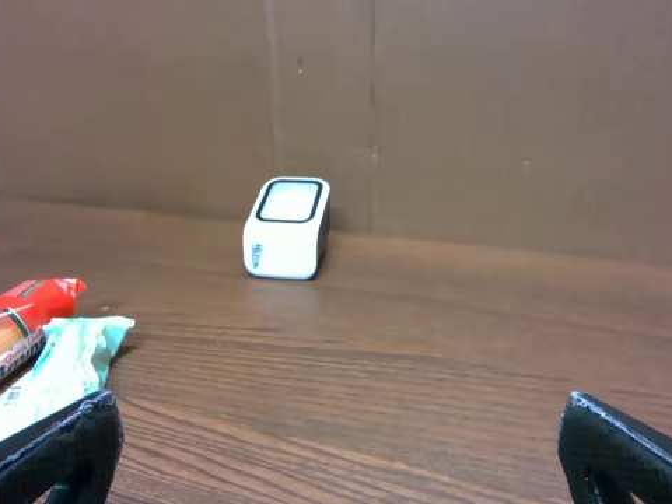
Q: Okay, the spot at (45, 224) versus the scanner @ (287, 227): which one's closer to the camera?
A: scanner @ (287, 227)
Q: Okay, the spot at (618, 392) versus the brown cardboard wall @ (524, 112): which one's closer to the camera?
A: spot at (618, 392)
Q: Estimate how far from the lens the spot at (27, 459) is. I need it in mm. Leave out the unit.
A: 68
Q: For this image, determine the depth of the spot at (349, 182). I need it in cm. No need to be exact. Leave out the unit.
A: 64
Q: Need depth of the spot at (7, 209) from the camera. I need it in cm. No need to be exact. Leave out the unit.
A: 80
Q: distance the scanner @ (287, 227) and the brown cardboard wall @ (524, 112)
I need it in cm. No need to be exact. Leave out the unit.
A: 31
